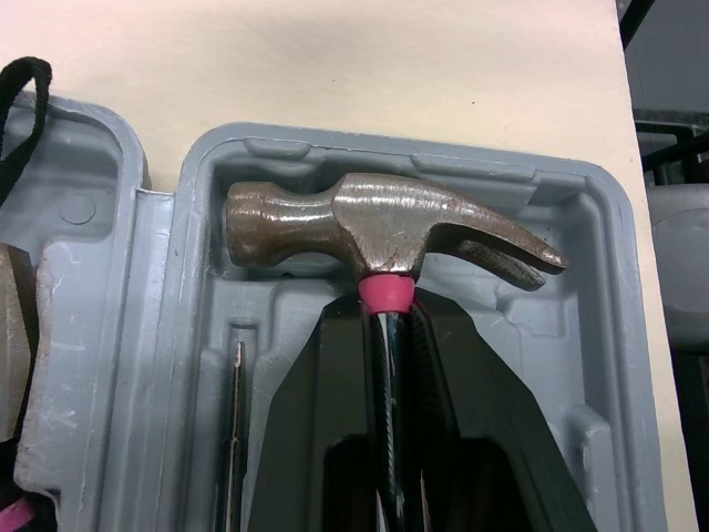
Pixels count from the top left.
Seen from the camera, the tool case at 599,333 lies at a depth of 12 cm.
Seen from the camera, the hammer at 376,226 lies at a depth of 9 cm.
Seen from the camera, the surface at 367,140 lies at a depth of 11 cm.
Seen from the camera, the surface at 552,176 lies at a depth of 12 cm.
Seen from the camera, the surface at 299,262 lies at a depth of 11 cm.
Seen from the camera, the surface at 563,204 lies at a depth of 12 cm.
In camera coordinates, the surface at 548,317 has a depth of 12 cm.
